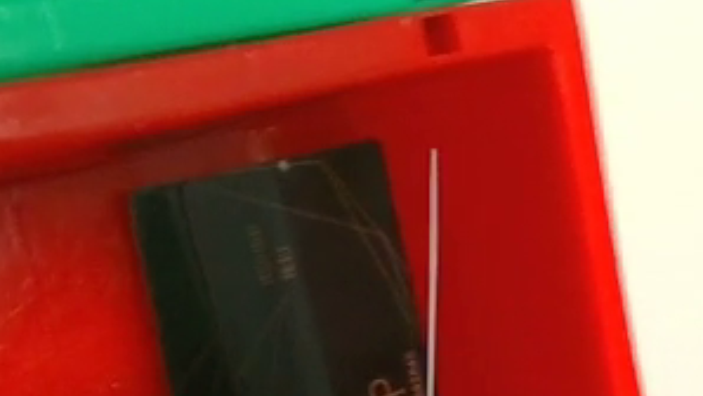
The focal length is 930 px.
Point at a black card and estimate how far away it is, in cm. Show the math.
Pixel: (277, 276)
Opposite edges: (169, 371), (416, 317)
Span in pixels = √((416 - 169)² + (371 - 317)²) = 253 px
Actual span ≈ 6.4 cm
Depth = focal length · actual span / span in pixels = 930 · 6.4 / 253 = 23.5 cm
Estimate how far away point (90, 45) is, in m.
0.129
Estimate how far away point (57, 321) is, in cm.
20.2
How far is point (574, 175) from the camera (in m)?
0.183
